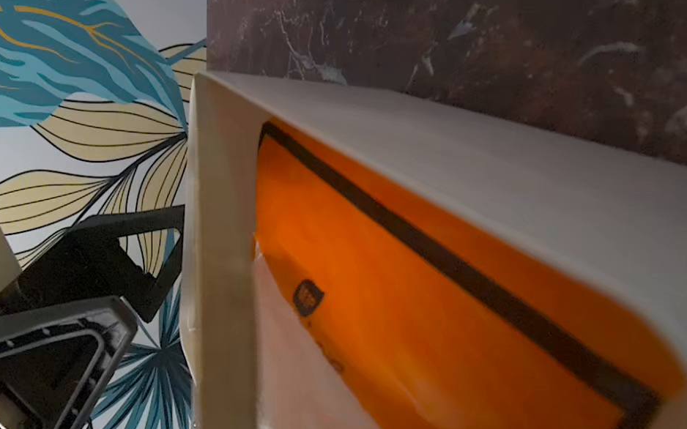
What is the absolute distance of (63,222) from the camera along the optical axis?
0.56m

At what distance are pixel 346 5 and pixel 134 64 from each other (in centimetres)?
37.3

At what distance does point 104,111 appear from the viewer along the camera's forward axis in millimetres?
557

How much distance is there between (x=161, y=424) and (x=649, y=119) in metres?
0.73

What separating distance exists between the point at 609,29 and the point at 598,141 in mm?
28

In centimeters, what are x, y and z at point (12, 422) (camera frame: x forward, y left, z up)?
(16.3, 13.0, -7.6)

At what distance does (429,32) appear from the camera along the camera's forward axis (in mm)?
232

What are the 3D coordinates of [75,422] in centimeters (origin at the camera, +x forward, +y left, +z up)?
(17.0, 10.5, -7.6)

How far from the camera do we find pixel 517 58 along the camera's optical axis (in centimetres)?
19.4

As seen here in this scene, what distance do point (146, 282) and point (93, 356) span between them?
9.6cm

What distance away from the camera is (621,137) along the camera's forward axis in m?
0.16

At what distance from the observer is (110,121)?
22.19 inches

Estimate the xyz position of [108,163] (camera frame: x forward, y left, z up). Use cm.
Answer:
(57.2, 29.0, 6.1)

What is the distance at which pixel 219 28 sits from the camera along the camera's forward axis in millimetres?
502

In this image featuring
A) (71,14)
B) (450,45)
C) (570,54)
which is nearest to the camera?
(570,54)

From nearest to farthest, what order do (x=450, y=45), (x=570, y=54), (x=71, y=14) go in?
(x=570, y=54) → (x=450, y=45) → (x=71, y=14)

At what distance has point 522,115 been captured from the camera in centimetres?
19.1

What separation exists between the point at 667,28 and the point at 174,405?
716 mm

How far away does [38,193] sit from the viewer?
0.54m

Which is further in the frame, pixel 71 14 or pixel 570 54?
pixel 71 14

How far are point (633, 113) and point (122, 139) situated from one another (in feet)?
1.78

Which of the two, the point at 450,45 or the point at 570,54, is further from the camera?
the point at 450,45
